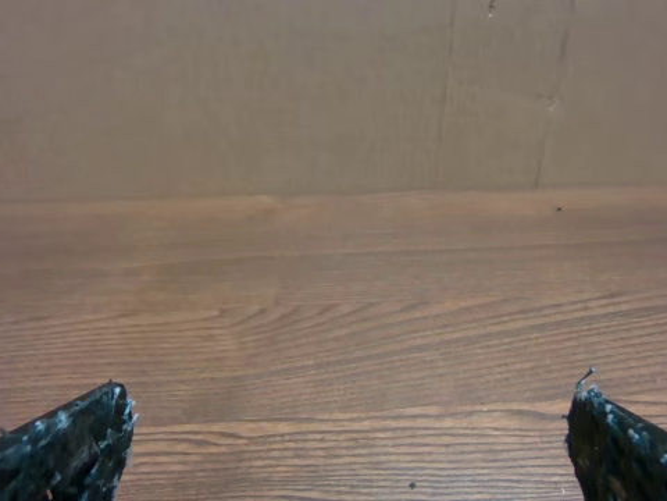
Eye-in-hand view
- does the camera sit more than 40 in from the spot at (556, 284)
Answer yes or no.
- No
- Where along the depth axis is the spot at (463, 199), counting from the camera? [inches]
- Approximately 23.4 in
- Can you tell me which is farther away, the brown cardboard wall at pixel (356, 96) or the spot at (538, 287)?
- The brown cardboard wall at pixel (356, 96)
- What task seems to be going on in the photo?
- No clear task; the gripper is open and holding nothing
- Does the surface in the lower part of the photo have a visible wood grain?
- Yes, it has a visible wood grain.
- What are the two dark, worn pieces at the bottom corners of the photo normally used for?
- Gripping and holding objects
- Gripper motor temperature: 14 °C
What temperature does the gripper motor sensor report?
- 14 °C
